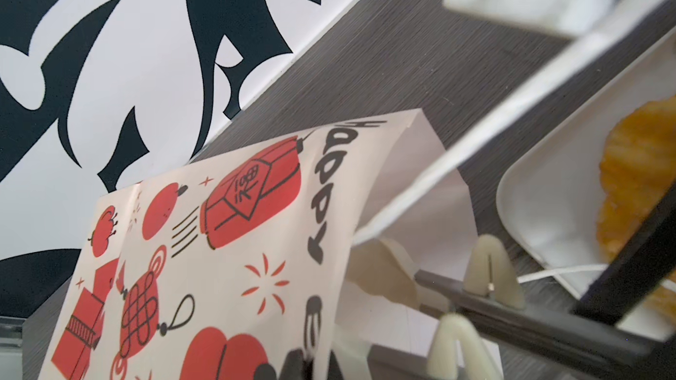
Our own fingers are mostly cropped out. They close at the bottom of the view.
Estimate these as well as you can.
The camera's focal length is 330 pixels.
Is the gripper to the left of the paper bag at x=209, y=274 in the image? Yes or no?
no
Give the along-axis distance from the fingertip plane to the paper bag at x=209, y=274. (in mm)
~56 millimeters
